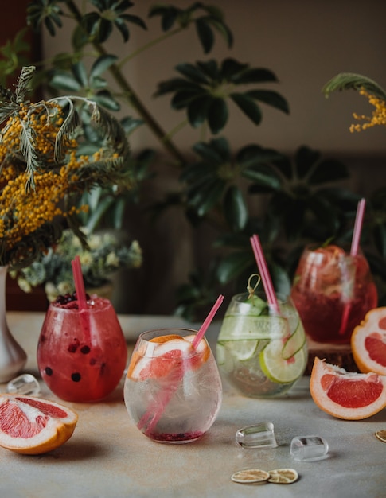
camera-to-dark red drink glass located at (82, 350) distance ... 109.8 cm
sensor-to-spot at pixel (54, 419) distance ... 101.1 cm
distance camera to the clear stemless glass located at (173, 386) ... 100.2 cm
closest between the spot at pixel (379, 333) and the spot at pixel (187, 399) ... the spot at pixel (187, 399)
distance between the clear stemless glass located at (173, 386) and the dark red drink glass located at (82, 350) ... 13.8 cm
